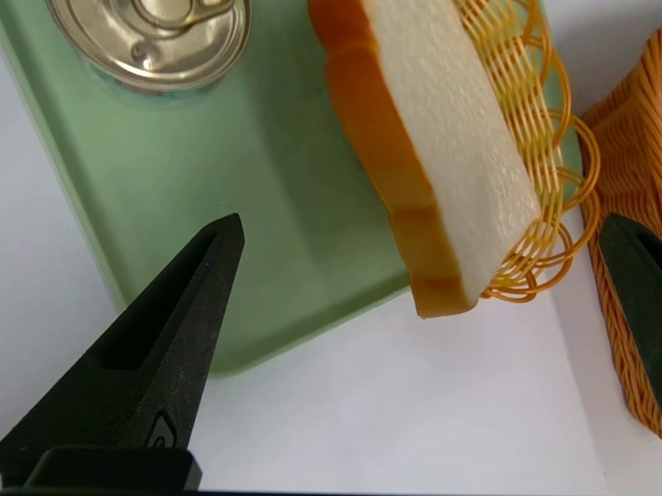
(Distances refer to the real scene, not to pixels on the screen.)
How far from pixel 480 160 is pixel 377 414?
14.0 cm

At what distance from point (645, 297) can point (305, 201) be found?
0.161 m

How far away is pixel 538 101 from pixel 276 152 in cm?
13.3

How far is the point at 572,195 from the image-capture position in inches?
8.98

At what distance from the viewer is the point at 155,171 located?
0.665ft

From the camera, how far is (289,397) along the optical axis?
0.737 ft

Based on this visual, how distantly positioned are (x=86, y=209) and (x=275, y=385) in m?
0.110

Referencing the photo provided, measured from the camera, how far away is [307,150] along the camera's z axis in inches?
8.92

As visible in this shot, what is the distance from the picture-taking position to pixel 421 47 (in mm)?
171

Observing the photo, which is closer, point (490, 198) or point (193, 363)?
point (193, 363)

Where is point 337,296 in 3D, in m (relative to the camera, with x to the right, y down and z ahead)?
(0.004, 0.024, 0.232)

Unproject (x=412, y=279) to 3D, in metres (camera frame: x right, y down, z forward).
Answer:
(0.029, 0.011, 0.163)

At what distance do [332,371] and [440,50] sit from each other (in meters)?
0.156

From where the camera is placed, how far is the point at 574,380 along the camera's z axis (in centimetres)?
29.7

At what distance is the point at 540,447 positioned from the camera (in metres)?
0.285

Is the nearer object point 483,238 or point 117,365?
point 117,365

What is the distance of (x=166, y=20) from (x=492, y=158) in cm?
13.7

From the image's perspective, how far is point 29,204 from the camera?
0.188 m

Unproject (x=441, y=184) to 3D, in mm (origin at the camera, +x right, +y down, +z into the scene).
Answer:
(38, -22, 158)

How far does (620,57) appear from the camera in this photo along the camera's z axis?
31.3 cm

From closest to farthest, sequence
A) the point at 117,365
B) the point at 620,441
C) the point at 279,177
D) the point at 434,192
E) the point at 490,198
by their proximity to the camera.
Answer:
1. the point at 117,365
2. the point at 434,192
3. the point at 490,198
4. the point at 279,177
5. the point at 620,441

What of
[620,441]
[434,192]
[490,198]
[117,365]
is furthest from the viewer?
[620,441]

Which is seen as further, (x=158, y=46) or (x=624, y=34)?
(x=624, y=34)
